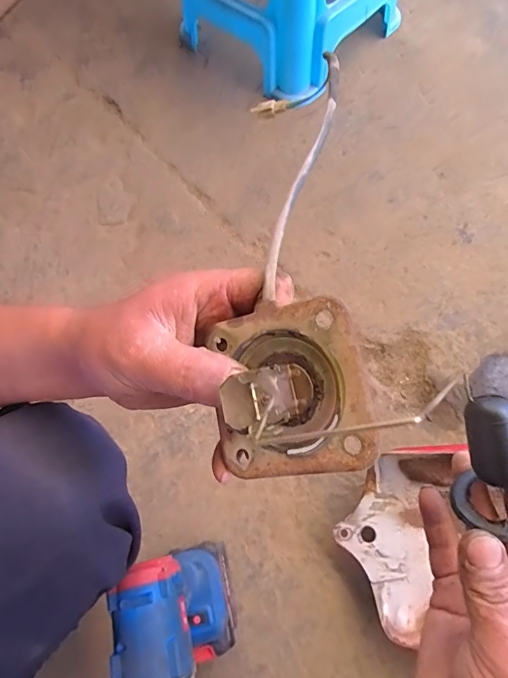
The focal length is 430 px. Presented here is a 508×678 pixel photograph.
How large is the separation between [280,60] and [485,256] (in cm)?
55.4

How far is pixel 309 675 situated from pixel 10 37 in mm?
1472

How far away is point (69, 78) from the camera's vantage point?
3.061 ft

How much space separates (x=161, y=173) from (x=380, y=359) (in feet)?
1.80

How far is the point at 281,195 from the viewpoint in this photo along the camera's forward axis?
82.0cm

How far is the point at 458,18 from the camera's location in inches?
37.71

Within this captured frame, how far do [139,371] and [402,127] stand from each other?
2.837ft

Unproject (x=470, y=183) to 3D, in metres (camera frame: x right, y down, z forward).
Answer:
(0.411, -0.297, 0.803)

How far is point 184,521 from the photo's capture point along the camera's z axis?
0.64m

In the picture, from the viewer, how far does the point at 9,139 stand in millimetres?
898

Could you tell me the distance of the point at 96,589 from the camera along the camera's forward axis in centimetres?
31.3

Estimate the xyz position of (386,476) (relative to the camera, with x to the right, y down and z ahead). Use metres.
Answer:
(0.172, 0.177, 0.575)

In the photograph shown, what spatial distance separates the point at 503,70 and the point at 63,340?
1.08 m

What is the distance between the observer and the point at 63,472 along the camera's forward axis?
288 mm

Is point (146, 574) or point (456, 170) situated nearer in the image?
point (146, 574)

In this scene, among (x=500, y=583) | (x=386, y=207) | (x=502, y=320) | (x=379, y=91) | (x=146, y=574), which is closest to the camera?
(x=500, y=583)

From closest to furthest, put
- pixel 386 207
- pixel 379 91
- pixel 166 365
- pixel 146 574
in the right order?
1. pixel 166 365
2. pixel 146 574
3. pixel 386 207
4. pixel 379 91

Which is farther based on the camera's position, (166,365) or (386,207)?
(386,207)

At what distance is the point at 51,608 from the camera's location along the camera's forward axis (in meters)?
0.30

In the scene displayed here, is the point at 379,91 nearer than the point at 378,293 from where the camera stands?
No

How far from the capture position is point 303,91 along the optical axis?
34.95 inches

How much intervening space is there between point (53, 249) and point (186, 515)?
22.12 inches

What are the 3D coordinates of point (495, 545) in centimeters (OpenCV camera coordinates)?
(12.4, 10.4, 22.8)
